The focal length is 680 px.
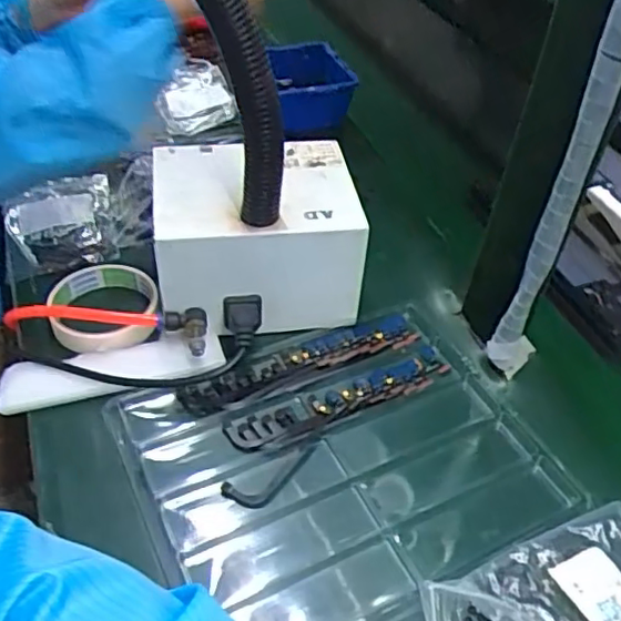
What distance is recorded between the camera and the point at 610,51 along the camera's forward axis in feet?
1.204

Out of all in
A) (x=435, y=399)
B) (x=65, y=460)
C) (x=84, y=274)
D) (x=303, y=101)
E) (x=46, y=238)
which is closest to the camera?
(x=65, y=460)

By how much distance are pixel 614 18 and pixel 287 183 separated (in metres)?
0.260

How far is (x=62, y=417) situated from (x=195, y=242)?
15.9 cm

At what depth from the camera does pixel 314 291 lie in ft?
1.712

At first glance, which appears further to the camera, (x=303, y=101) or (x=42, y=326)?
(x=303, y=101)

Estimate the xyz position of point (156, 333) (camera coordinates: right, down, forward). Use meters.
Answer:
(-0.119, 0.018, 0.524)

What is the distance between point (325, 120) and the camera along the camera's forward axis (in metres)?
0.833

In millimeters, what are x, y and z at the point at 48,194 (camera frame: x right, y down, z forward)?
(-264, -117, 681)

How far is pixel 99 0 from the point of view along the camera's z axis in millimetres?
605

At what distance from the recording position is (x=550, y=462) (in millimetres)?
476

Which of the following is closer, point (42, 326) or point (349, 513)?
point (349, 513)

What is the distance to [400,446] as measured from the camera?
1.574 feet

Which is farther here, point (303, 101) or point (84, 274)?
point (303, 101)

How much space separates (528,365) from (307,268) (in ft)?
0.658

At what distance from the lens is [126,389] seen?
494 mm

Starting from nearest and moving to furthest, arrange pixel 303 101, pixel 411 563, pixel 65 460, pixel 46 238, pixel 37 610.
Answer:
pixel 37 610
pixel 411 563
pixel 65 460
pixel 46 238
pixel 303 101

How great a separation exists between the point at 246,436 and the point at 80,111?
30.3 centimetres

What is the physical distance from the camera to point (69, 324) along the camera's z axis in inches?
20.54

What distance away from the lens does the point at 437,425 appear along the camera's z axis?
0.496 metres

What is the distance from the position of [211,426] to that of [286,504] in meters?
0.081

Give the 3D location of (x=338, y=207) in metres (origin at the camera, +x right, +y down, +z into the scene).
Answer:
(0.021, -0.078, 0.512)

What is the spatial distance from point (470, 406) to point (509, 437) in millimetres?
36
